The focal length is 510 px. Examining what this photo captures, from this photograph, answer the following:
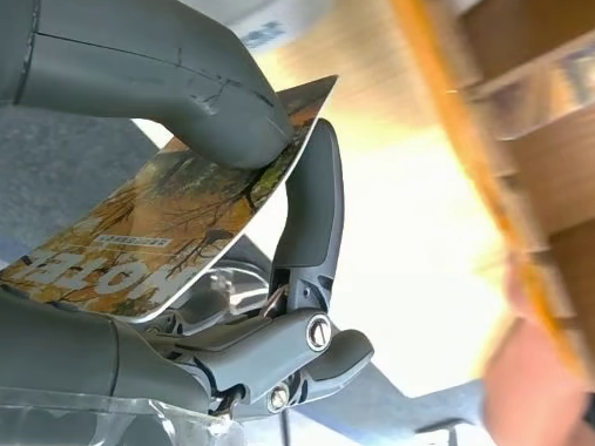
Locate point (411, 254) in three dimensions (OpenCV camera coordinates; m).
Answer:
(0.074, 0.020, 0.336)

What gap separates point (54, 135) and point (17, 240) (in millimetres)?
474

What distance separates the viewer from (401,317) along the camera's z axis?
40.5cm

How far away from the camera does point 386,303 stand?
38.4 cm

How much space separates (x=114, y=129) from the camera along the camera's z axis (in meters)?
1.180

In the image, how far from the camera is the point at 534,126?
0.555ft

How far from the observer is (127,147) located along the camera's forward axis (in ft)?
4.033

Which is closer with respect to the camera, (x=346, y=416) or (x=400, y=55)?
(x=400, y=55)

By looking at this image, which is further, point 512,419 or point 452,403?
point 452,403

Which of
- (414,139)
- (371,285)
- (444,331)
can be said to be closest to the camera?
(414,139)

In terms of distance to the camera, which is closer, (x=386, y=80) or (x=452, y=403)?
(x=386, y=80)

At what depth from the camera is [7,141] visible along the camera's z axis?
1172 mm

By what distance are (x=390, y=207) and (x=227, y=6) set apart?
166 mm

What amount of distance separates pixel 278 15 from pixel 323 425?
11.285 ft

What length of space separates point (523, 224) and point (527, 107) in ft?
0.164

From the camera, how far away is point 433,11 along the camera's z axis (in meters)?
0.112

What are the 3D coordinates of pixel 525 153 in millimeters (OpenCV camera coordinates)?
(77, -24, 175)

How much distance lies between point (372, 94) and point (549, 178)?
85 mm

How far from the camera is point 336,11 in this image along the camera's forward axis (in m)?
0.197

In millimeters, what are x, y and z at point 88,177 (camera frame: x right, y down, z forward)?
(-549, -119, 1297)

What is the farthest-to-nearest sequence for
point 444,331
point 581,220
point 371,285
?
point 444,331
point 371,285
point 581,220

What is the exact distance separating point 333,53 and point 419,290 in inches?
8.47

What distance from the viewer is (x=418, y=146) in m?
0.259
